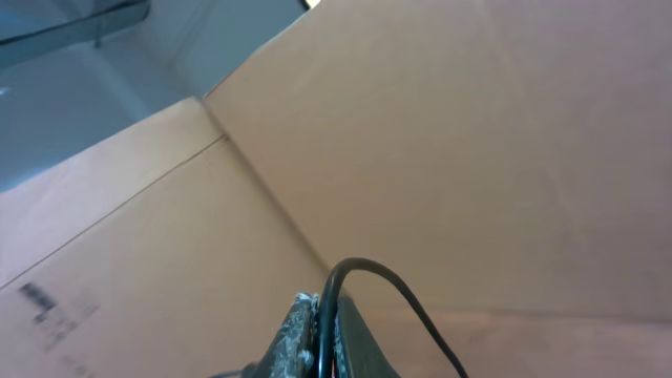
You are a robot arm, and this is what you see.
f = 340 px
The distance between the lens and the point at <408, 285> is 90.1 cm.
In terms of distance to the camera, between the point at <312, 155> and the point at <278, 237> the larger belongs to the point at <278, 237>.
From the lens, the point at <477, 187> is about 61.0 cm away.
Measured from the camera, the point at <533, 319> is 70.1 cm away.
